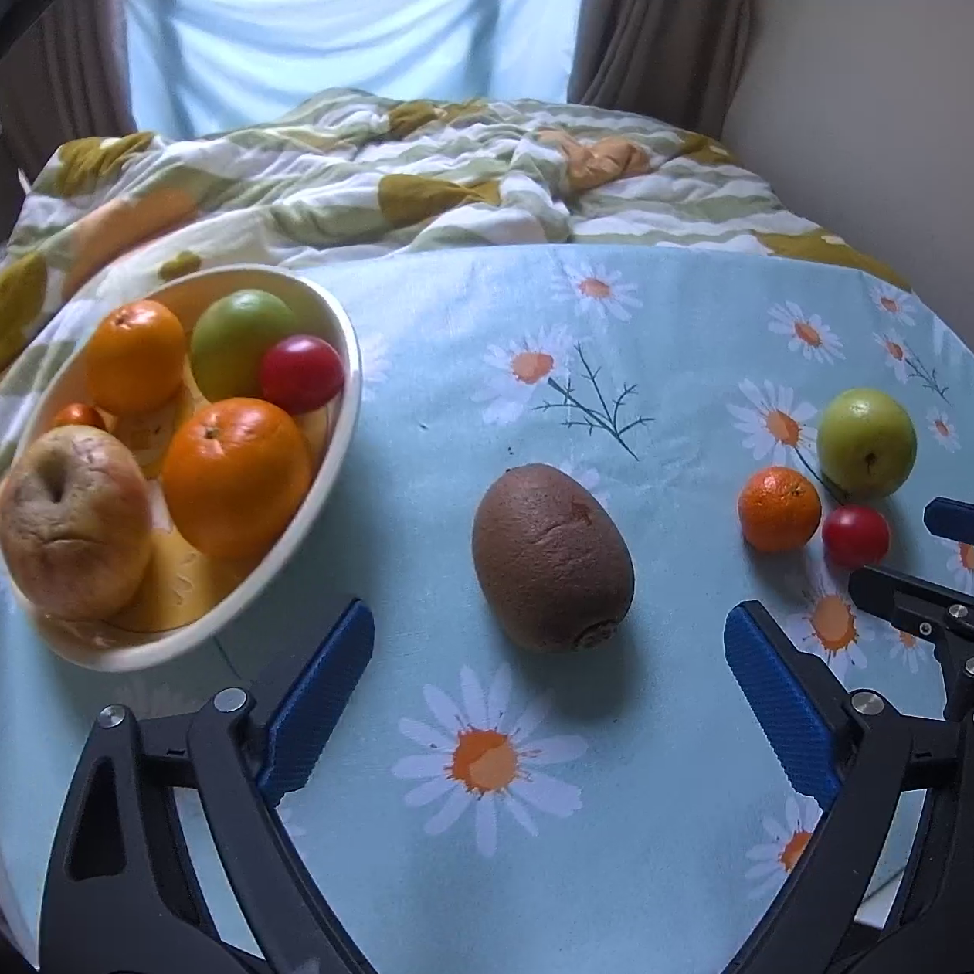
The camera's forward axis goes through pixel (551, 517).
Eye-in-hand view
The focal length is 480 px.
Question: With the camera at the origin and axes x right, y down, z forward, what are the coordinates of the brown kiwi in inches?
Answer: (0.0, 1.0, 5.4)

